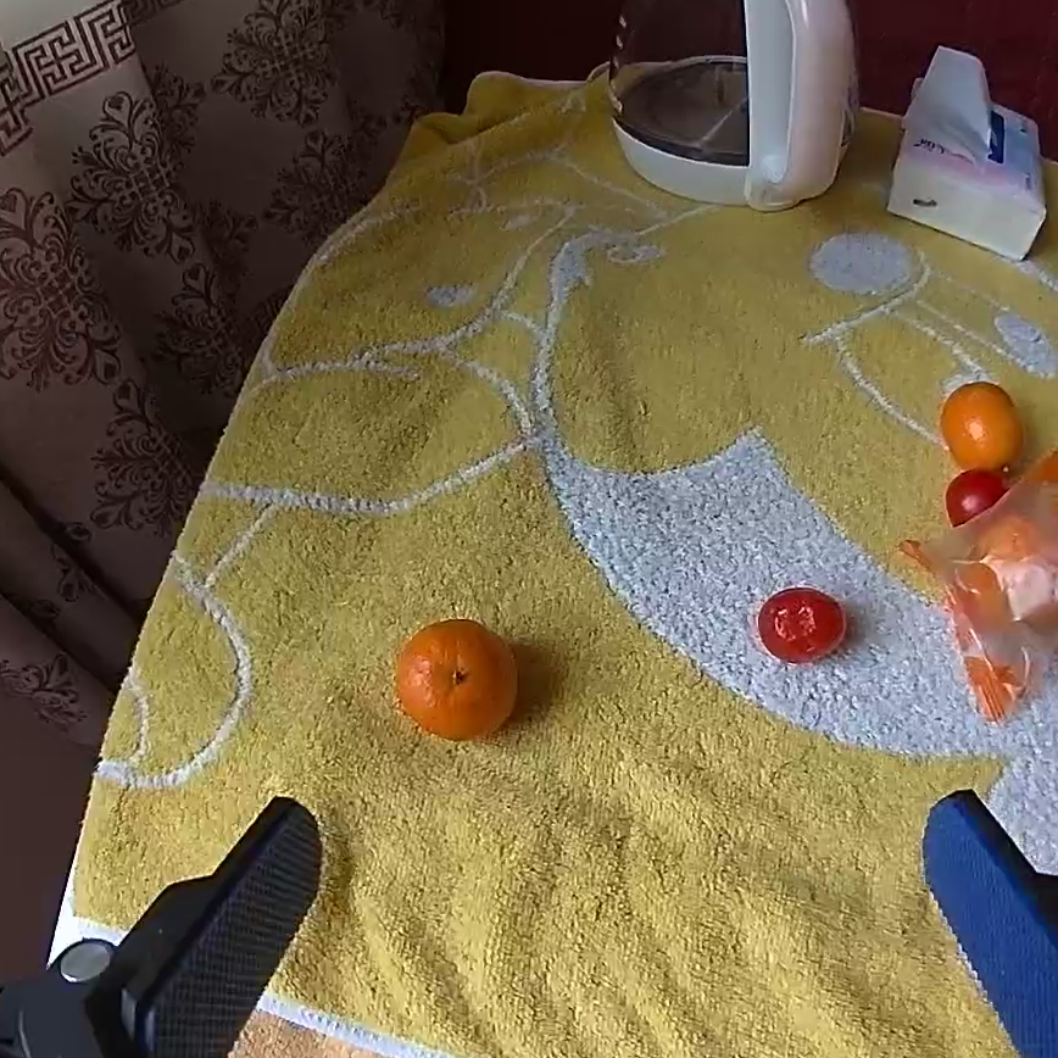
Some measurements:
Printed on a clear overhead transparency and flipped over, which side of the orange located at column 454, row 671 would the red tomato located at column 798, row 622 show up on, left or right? left
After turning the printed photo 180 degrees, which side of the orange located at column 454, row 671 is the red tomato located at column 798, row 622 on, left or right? left
